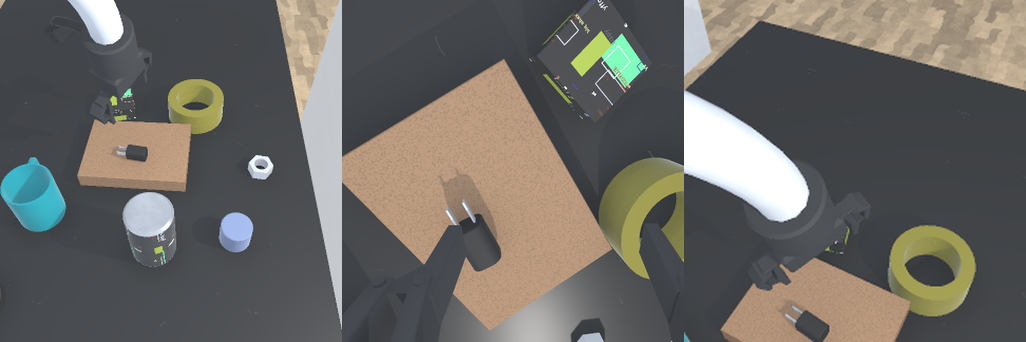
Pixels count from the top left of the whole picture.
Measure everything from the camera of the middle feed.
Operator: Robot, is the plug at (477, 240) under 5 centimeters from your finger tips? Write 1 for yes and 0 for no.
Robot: 0
